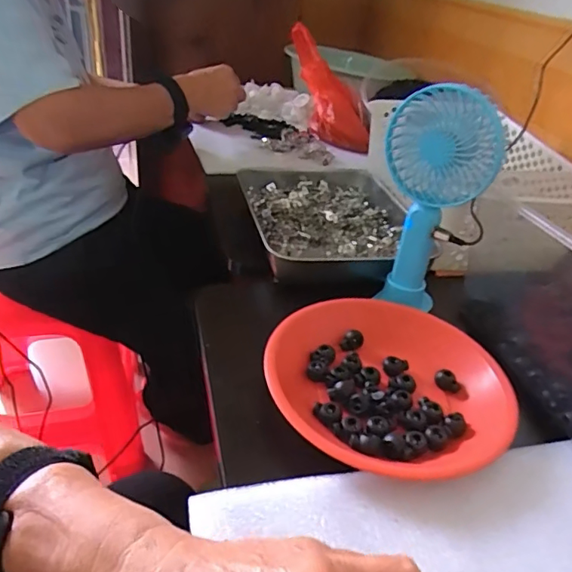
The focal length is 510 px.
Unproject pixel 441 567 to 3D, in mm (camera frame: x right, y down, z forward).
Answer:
(91, 165, 299)

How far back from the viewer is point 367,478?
34.0cm

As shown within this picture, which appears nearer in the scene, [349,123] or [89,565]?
[89,565]

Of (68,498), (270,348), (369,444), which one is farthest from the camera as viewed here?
(270,348)

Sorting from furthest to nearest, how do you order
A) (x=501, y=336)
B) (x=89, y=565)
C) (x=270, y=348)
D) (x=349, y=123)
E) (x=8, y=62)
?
(x=349, y=123) > (x=8, y=62) > (x=501, y=336) > (x=270, y=348) > (x=89, y=565)

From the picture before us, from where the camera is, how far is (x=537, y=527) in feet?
1.07

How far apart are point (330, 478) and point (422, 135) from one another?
29.8cm

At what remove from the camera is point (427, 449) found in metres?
0.37

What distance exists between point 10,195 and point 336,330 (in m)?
0.58

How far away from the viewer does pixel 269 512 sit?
0.32 m

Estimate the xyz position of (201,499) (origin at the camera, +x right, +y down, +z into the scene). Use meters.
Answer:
(-0.053, 0.133, 0.319)

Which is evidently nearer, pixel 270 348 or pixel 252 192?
pixel 270 348

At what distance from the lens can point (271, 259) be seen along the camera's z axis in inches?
20.45

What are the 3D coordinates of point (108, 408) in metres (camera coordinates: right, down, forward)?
(-0.383, 0.264, 1.099)

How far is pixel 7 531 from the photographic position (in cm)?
24.2

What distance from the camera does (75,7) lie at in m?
1.09

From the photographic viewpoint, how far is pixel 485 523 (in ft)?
1.07

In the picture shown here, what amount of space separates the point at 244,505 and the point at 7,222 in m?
0.66

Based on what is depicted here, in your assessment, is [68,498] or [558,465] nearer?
[68,498]

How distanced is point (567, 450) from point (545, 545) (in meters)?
0.09

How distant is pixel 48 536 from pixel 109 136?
0.59 metres

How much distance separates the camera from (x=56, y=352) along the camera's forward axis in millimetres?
1455

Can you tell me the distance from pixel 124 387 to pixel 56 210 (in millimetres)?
435
